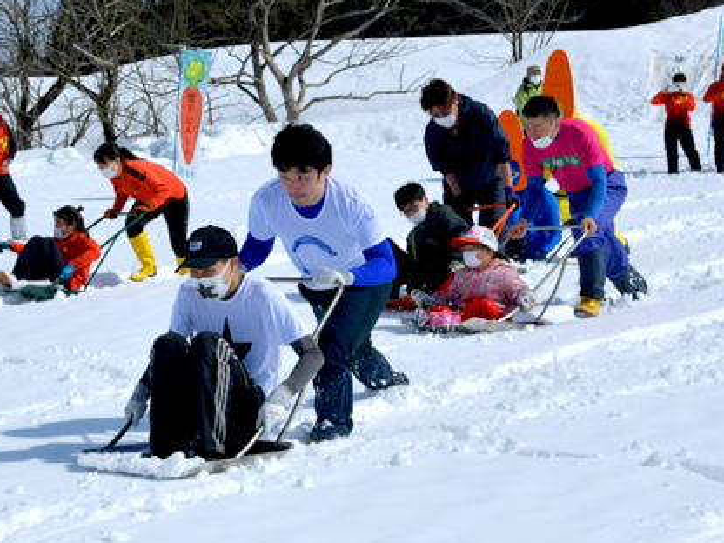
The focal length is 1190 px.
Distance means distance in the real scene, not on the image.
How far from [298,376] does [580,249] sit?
379 centimetres

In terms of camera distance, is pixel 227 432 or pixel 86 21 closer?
pixel 227 432

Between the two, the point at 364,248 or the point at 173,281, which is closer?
the point at 364,248

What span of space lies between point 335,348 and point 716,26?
28215mm

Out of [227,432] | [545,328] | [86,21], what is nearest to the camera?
[227,432]

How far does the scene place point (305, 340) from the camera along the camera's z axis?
193 inches

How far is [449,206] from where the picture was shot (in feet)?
30.9

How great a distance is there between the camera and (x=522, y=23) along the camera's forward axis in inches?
1456

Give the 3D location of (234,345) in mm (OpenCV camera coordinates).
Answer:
(-544, 315, 5026)

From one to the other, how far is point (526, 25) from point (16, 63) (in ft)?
56.1

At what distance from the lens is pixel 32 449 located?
5190mm

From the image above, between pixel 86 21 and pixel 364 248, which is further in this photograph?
pixel 86 21

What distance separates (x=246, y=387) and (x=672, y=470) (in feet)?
5.39

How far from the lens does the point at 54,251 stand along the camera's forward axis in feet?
32.4

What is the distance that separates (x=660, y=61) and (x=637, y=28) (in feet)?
8.83

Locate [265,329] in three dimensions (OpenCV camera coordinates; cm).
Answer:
(-40, 24, 496)

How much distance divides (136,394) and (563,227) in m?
3.92

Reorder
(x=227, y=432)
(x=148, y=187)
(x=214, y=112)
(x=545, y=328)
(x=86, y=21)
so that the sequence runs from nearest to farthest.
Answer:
(x=227, y=432) → (x=545, y=328) → (x=148, y=187) → (x=86, y=21) → (x=214, y=112)

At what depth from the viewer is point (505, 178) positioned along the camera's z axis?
9.22 m

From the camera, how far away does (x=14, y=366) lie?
7.17m

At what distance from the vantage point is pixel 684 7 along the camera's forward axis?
155 ft

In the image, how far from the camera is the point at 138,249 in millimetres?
10398

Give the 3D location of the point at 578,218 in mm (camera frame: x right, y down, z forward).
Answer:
(1439, -354, 8147)
